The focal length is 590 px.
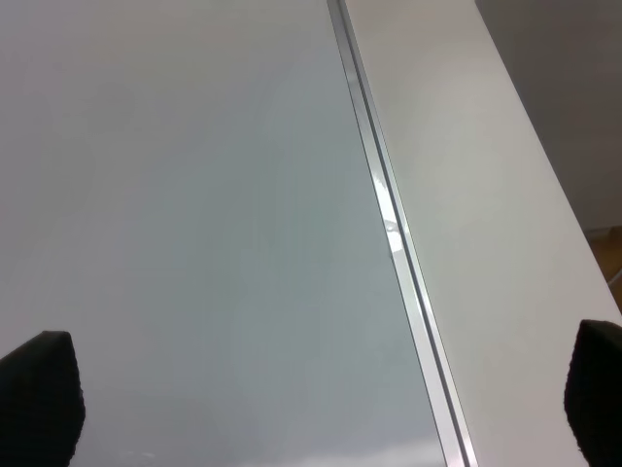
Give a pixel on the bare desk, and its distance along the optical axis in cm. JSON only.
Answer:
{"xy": [486, 195], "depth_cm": 47.8}

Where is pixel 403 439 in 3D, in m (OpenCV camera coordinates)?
(0.055, 0.125, 0.363)

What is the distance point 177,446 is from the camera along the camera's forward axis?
35.8 centimetres

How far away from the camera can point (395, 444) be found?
361 mm

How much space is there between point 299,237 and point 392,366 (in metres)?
0.120

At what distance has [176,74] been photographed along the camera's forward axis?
553mm

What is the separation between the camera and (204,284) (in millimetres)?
423

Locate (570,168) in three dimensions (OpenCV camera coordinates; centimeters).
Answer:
(45.4, -11.6, 105.7)

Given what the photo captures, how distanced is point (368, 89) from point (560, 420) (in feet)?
1.054

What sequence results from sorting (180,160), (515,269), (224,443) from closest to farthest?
(224,443), (515,269), (180,160)

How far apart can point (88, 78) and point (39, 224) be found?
0.547 feet

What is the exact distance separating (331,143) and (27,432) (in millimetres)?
427

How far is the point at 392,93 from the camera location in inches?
21.53

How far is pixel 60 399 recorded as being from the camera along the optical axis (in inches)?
4.31

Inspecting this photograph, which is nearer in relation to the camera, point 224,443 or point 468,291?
point 224,443

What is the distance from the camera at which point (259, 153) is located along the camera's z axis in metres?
0.498

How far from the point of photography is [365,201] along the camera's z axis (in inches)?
18.50

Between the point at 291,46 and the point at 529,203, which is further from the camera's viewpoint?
the point at 291,46
